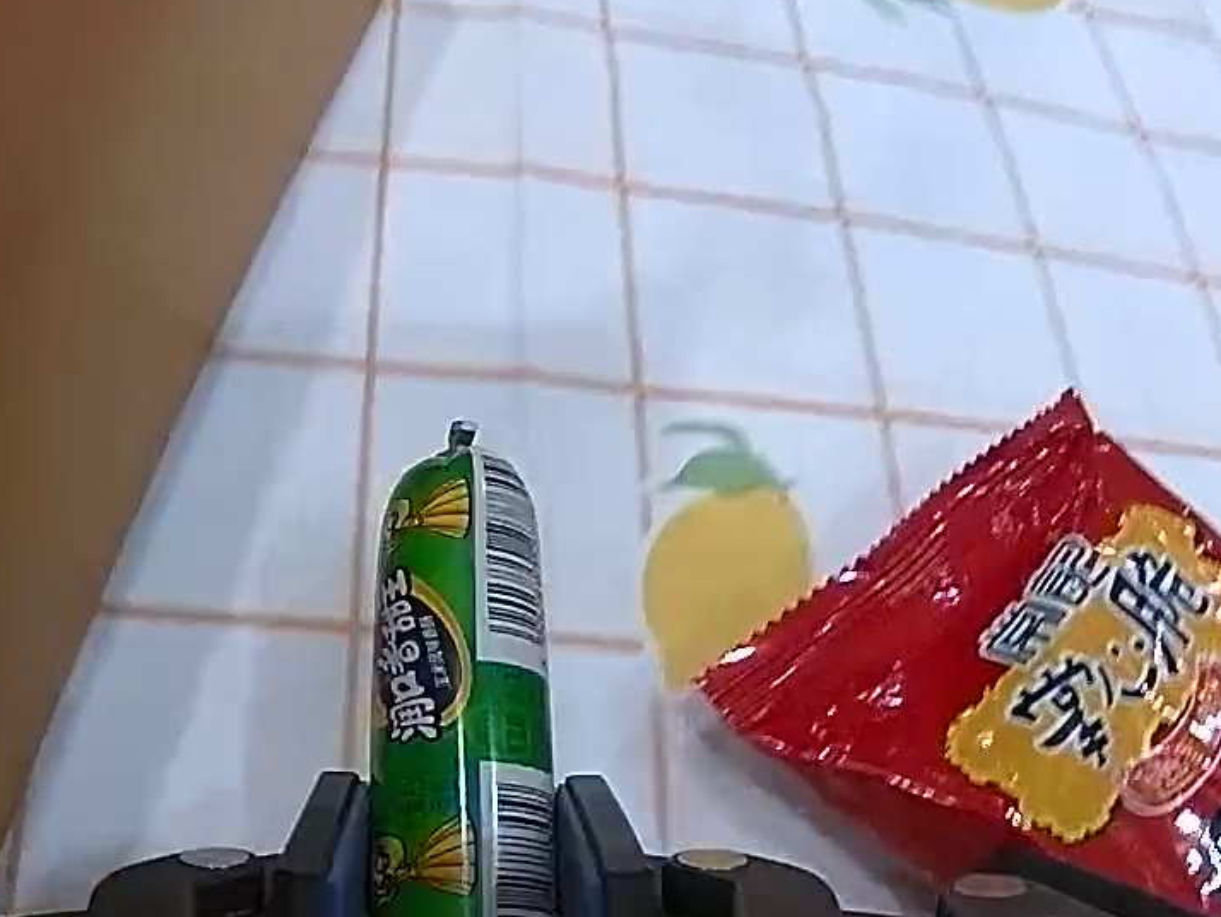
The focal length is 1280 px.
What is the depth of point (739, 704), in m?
0.179
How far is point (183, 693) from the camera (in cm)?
18.5
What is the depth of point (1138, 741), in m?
0.159
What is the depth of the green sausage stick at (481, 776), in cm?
14.5
